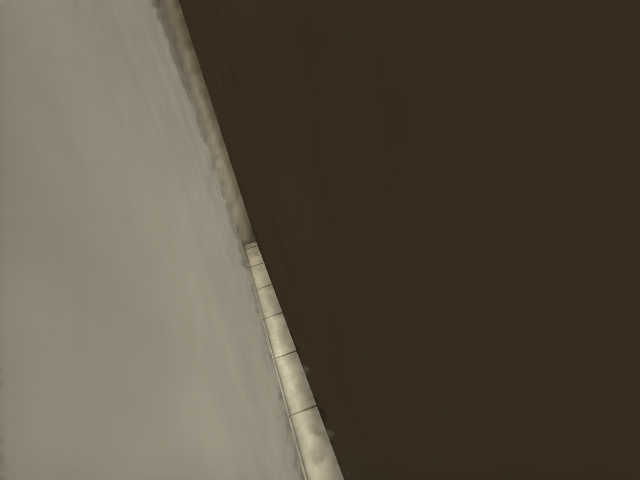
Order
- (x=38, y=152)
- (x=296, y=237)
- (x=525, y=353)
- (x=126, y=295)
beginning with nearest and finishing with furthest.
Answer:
1. (x=525, y=353)
2. (x=38, y=152)
3. (x=126, y=295)
4. (x=296, y=237)

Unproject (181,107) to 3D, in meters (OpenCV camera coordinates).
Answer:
(-0.422, -0.403, 1.381)

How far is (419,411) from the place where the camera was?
0.208 metres

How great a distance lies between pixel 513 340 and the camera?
0.337 feet

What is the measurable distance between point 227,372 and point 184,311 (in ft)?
0.541

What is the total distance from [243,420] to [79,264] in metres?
0.389

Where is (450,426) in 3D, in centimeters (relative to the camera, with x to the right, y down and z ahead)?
(4.9, 7.0, 17.0)

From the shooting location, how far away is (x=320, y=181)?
264mm

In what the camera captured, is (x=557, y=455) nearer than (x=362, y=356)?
Yes

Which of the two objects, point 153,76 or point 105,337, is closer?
point 105,337

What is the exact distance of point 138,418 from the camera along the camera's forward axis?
20.2cm

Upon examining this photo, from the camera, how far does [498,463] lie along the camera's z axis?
0.443ft

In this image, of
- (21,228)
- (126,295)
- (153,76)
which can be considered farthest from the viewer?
(153,76)

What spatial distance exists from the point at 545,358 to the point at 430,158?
0.053 meters

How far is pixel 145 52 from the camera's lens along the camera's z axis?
2.618 ft

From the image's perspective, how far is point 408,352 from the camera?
194 mm

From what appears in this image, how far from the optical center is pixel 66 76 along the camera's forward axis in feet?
0.864

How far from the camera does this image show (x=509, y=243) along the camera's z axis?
92 millimetres

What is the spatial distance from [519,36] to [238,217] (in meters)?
3.743

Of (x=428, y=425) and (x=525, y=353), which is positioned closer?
(x=525, y=353)

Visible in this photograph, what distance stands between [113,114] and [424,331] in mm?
310

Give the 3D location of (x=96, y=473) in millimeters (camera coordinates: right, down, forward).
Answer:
(-73, 77, 149)

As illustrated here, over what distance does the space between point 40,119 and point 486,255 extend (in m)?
0.198
